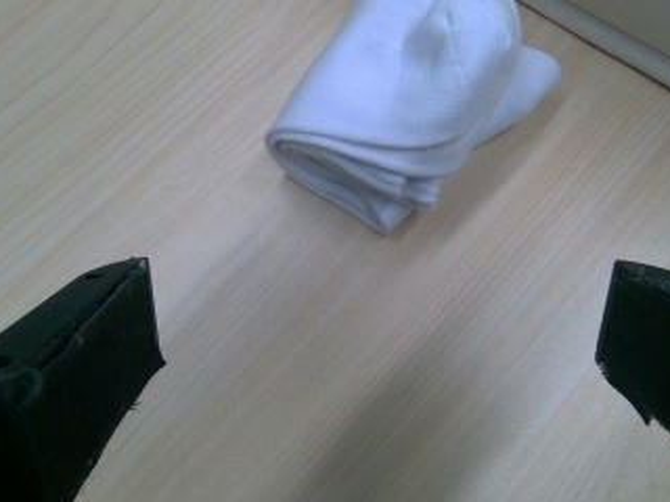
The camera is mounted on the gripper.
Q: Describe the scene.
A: A folded piece of white or pale bluish fabric lies on a light surface with a wood grain. Two dark gripper fingers reach in from the left and right edges, with nothing held between them. Part of a pale edge or border shows in the top right corner.
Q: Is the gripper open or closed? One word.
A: Open
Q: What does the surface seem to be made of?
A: It seems to be made of light-coloured wood or a wood-look laminate.
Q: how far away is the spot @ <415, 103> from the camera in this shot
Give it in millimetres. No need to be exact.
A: 148 millimeters
